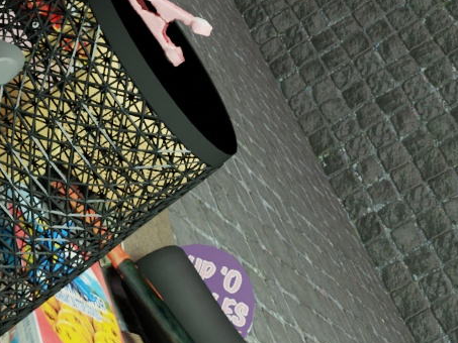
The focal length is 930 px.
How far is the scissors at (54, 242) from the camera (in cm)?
76.4
